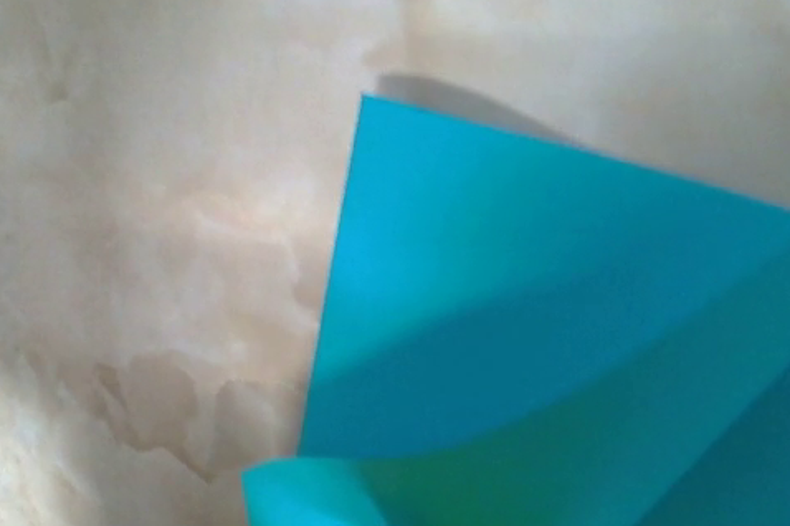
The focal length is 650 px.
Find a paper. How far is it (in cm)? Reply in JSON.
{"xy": [557, 321], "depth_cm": 9.0}
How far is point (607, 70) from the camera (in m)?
0.081
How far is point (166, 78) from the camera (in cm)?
13.0
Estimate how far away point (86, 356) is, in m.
0.168
